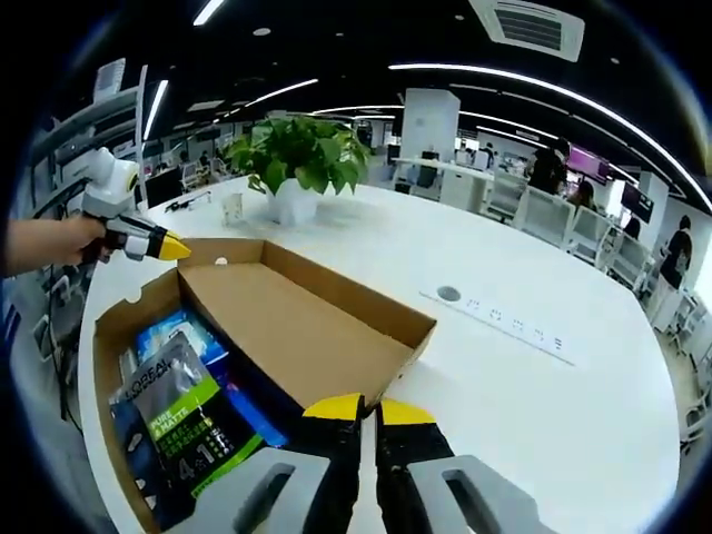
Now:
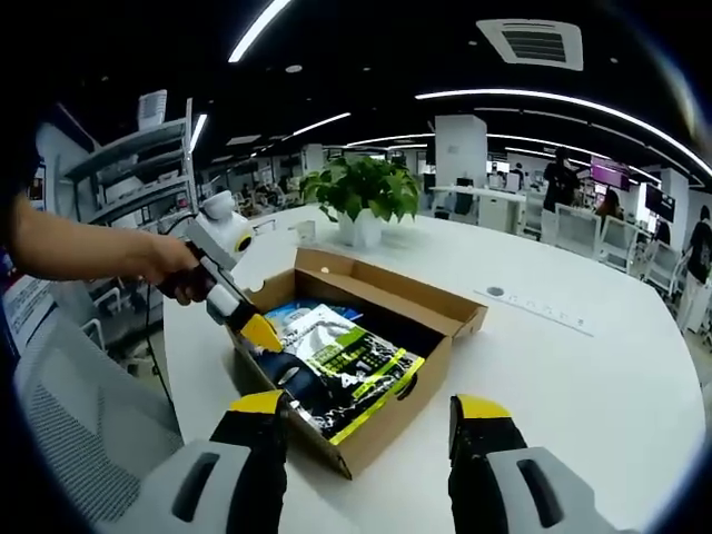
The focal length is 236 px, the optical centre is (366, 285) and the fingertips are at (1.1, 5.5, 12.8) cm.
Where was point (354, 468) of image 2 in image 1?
out of view
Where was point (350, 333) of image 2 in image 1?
[198, 390]
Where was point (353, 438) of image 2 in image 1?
out of view
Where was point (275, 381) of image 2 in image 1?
[125, 444]
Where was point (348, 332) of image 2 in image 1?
[195, 388]
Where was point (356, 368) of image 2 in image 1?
[196, 455]
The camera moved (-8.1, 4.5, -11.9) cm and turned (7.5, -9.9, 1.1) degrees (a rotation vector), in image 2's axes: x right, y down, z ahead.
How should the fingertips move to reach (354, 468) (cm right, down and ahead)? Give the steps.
Same point in image 1: out of view, so can't triangulate
Estimated depth ≈ 15.8 cm
Right of the camera ≈ -1.0 cm
Down from the camera ≈ 15.8 cm
Offset = (right, down, depth) − fingertips = (-1.0, 15.8, 15.8) − (1.1, 5.5, 12.8) = (-2.1, 10.3, 3.0) cm
Would the fingertips close on that exact spot? no
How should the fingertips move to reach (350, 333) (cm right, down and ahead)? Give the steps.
Same point in image 1: (198, 390)
Lens distortion: too large to triangulate
Estimated depth ≈ 25.7 cm
Right of the camera = (x − centre x) × depth ÷ focal length = (350 − 366) × 25.7 ÷ 236 = -1.7 cm
Down from the camera = (y − centre y) × depth ÷ focal length = (333 − 285) × 25.7 ÷ 236 = 5.2 cm
Offset = (right, down, depth) − fingertips = (-1.7, 5.2, 25.7) − (1.1, 5.5, 12.8) = (-2.8, -0.3, 12.9) cm
Would the fingertips close on that exact spot? no
